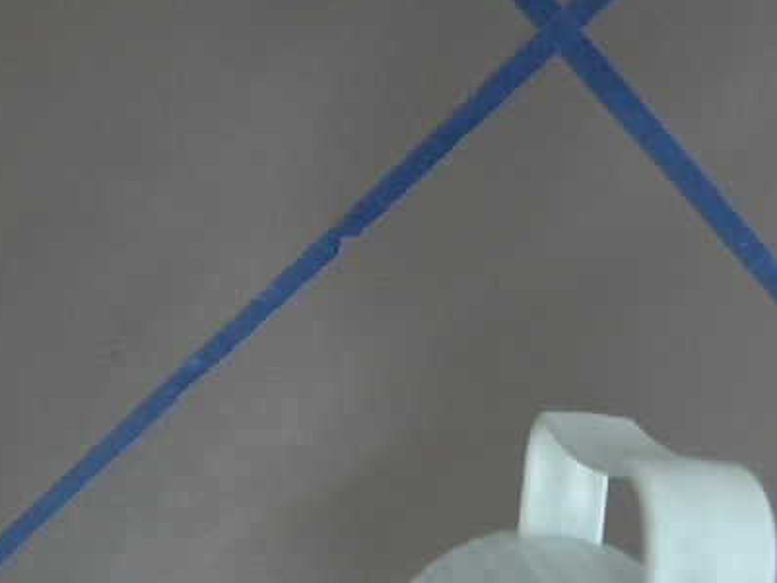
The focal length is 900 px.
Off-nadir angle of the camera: 27°
